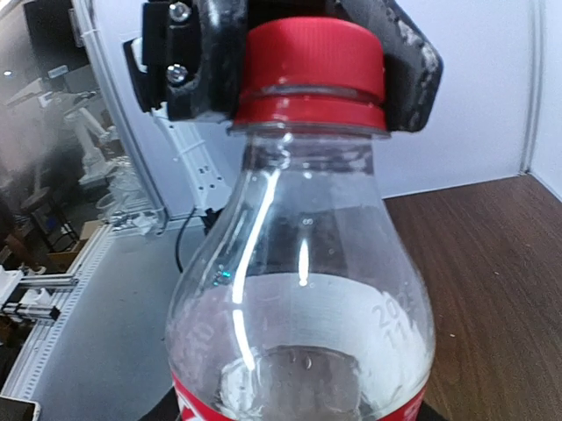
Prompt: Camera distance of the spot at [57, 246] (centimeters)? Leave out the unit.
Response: 209.2

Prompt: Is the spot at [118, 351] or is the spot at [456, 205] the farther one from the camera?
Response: spot at [456, 205]

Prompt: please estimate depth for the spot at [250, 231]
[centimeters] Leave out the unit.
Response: 6.3

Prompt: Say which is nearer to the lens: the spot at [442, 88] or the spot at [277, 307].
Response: spot at [277, 307]

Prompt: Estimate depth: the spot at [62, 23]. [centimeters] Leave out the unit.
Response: 49.8

